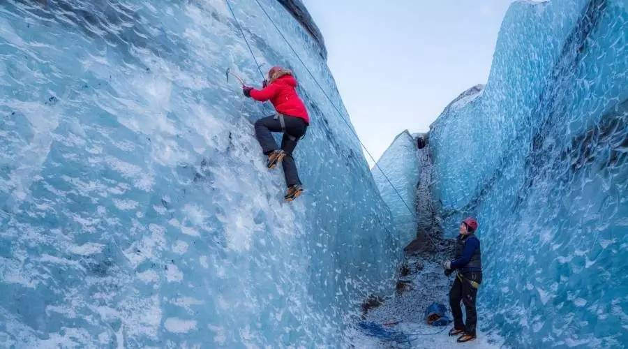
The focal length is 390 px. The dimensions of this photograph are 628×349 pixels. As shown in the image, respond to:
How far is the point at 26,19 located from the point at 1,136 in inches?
44.6

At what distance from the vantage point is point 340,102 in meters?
9.83

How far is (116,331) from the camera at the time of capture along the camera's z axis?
2.57 m

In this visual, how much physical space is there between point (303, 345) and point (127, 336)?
1887mm

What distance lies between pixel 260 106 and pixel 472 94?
11506 millimetres

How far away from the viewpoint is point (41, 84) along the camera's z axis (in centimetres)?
297

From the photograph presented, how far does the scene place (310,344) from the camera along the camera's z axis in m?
4.08

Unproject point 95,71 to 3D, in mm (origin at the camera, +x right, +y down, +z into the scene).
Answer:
(-1901, -895, 3398)

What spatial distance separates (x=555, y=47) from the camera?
6.18m

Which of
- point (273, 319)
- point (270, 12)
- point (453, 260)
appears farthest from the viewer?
point (270, 12)

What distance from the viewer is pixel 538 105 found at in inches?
256

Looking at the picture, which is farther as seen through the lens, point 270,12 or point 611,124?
point 270,12

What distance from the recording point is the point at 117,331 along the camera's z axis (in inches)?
102

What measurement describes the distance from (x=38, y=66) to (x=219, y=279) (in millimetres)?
2214

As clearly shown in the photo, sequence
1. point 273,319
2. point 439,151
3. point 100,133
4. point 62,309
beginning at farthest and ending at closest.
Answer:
point 439,151 → point 273,319 → point 100,133 → point 62,309

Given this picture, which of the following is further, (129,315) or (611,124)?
(611,124)

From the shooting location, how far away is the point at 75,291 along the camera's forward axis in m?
2.52

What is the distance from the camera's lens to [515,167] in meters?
6.81

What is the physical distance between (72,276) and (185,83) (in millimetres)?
2361

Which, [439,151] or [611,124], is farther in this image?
[439,151]

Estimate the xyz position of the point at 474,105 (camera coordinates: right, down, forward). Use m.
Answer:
(4.99, -2.16, 12.18)

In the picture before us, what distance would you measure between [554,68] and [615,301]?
13.1 ft

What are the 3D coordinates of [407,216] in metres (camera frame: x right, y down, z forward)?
(2.64, 1.17, 11.01)
